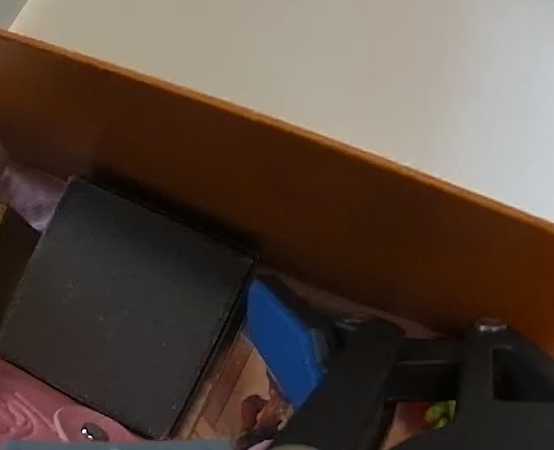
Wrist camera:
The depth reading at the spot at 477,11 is 283mm.
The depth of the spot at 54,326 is 203mm.
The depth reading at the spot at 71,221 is 212mm.
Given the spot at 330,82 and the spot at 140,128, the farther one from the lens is the spot at 330,82.
